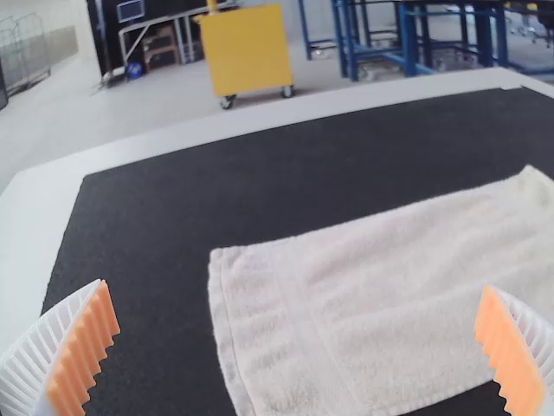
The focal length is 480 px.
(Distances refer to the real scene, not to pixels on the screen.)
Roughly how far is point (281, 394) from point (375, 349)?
0.272ft

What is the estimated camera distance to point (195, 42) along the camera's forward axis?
650.8 centimetres

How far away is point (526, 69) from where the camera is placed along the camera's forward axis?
397.0cm

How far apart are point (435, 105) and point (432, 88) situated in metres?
0.153

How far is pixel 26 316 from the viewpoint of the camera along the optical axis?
17.67 inches

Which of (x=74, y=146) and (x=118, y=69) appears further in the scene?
(x=118, y=69)

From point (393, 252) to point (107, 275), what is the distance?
31.5cm

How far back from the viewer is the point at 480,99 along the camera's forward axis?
2.992ft

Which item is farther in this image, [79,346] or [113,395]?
[113,395]

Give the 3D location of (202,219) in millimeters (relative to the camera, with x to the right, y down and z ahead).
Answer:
(-120, 4, 590)

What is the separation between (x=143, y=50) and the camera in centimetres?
639.5

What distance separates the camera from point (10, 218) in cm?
70.3

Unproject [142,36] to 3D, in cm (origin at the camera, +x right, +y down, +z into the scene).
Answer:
(-228.9, -263.1, 620.9)

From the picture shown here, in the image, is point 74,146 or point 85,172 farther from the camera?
point 74,146

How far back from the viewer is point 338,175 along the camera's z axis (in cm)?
65.4

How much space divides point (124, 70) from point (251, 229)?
22.077 feet

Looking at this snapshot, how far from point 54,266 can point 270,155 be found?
0.381m

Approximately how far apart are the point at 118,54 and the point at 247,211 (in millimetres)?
6722

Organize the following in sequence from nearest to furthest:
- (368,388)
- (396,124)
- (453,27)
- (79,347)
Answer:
(79,347) → (368,388) → (396,124) → (453,27)

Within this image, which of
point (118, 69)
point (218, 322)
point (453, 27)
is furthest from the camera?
point (118, 69)

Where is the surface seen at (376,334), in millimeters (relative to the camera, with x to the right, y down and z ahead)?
(64, 96, 374)

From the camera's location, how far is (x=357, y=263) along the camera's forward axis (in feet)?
1.519

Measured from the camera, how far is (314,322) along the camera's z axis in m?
0.397
